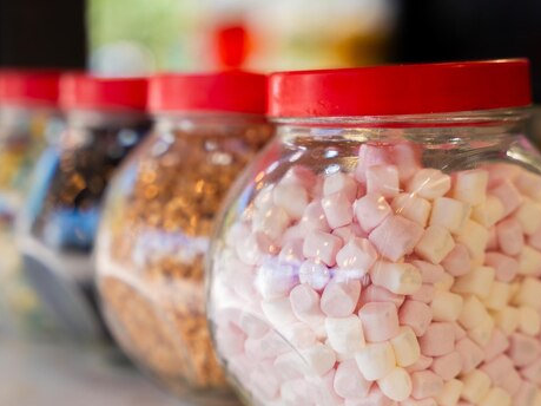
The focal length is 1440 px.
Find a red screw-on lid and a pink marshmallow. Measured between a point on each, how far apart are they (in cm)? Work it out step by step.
Red screw-on lid: at (401, 90), depth ≈ 52.9 cm
Pink marshmallow: at (396, 237), depth ≈ 52.0 cm
Offset in the image plane ≈ 5.4 cm
Depth offset = 52.9 - 52.0 = 0.9 cm
Distance = √(offset in the image plane² + depth offset²) = √(5.4² + 0.9²) = 5.5 cm
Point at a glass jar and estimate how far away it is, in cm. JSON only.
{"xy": [398, 269], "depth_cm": 52.0}
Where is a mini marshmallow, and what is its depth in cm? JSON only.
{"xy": [396, 276], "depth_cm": 52.0}
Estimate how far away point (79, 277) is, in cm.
73.3
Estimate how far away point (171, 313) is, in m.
0.640
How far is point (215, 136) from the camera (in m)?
0.649
